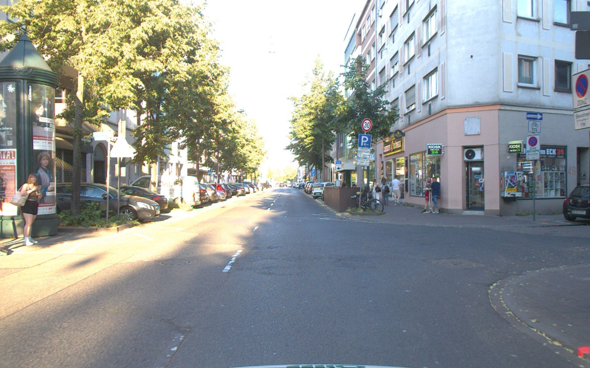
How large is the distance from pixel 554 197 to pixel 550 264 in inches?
557

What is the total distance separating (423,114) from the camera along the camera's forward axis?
1025 inches

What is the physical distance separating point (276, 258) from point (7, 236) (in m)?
7.82

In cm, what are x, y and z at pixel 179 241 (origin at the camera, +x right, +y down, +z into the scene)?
(-321, 155, 1330)

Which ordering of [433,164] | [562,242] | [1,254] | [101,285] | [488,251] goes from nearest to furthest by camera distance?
[101,285], [1,254], [488,251], [562,242], [433,164]

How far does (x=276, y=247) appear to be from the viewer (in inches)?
480

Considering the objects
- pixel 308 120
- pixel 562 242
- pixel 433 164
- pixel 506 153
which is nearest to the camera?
pixel 562 242

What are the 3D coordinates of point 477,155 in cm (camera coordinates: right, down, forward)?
(779, -106, 2182)

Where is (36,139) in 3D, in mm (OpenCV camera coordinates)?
(-7009, -1070, 13221)

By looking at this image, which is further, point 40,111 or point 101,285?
point 40,111

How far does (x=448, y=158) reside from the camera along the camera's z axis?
72.4ft

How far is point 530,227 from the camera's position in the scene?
57.5 feet

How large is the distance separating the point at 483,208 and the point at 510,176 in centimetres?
197

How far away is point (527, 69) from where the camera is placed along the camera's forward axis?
22.2m

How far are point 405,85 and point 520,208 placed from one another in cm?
1106

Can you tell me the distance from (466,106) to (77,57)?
1579cm

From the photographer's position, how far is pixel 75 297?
6.77m

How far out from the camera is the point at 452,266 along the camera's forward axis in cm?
948

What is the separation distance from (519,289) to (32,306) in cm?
678

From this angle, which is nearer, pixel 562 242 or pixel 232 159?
pixel 562 242

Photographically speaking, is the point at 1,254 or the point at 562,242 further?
the point at 562,242

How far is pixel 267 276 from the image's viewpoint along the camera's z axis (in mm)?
8255

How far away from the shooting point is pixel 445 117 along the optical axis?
73.6ft
